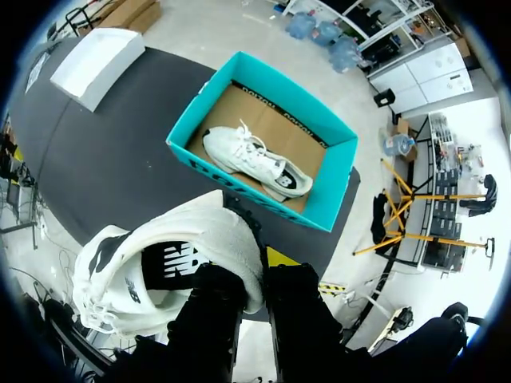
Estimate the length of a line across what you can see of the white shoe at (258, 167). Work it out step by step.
Actual size ≈ 26.7 cm
Opposite edges: (212, 128), (294, 197)
Apparent size = √((294 - 212)² + (197 - 128)²) = 107 px
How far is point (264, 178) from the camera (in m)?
0.381
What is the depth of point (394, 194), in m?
1.972
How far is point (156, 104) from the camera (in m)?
0.389
